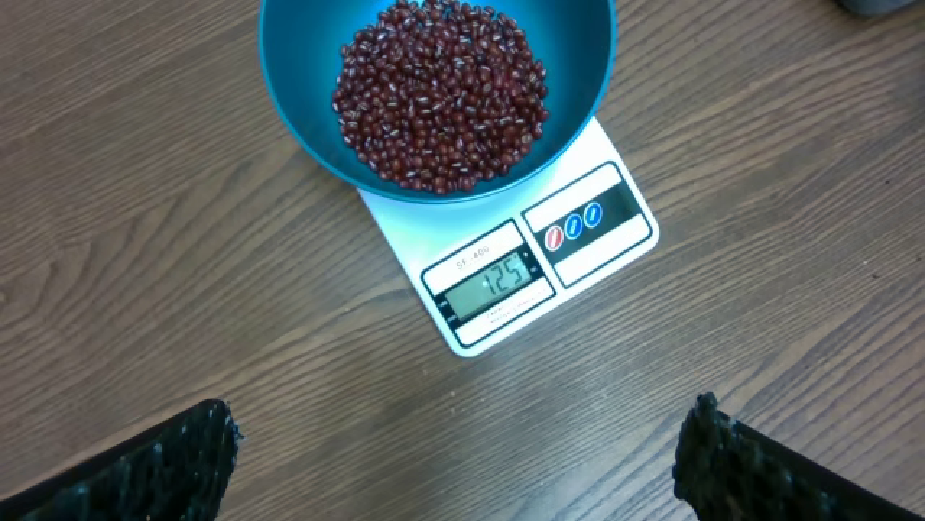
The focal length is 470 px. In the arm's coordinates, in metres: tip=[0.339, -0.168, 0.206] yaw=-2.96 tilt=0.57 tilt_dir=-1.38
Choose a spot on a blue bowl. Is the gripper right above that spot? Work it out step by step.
Blue bowl: at (307, 26)
Going straight down, the gripper lands at: (462, 353)
Offset right in the image: about -0.084 m
Offset up in the image: about 0.173 m
Image right, in the arm's axes = (cos(yaw), sin(yaw)) = (cos(-2.96), sin(-2.96)) = (-0.984, -0.181)
Image up, in the arm's axes = (-sin(yaw), cos(yaw)) = (0.181, -0.984)
Move = offset right * image right + offset up * image up = -0.084 * (-0.984, -0.181) + 0.173 * (0.181, -0.984) = (0.114, -0.155) m
New position = tip + move = (0.339, -0.168) + (0.114, -0.155) = (0.453, -0.323) m
Length of the move = sqrt(0.114^2 + (-0.155)^2) = 0.192 m
Lined up (within 0.02 m)? 0.192 >= 0.02, so no
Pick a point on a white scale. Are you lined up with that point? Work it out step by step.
White scale: at (506, 252)
Going straight down, the gripper lands at: (462, 353)
Offset right in the image: about 0.026 m
Offset up in the image: about 0.062 m
Image right, in the arm's axes = (cos(yaw), sin(yaw)) = (cos(-2.96), sin(-2.96)) = (-0.984, -0.181)
Image up, in the arm's axes = (-sin(yaw), cos(yaw)) = (0.181, -0.984)
Move = offset right * image right + offset up * image up = 0.026 * (-0.984, -0.181) + 0.062 * (0.181, -0.984) = (-0.014, -0.066) m
New position = tip + move = (0.339, -0.168) + (-0.014, -0.066) = (0.325, -0.234) m
Length of the move = sqrt((-0.014)^2 + (-0.066)^2) = 0.067 m
Lined up (within 0.02 m)? 0.067 >= 0.02, so no
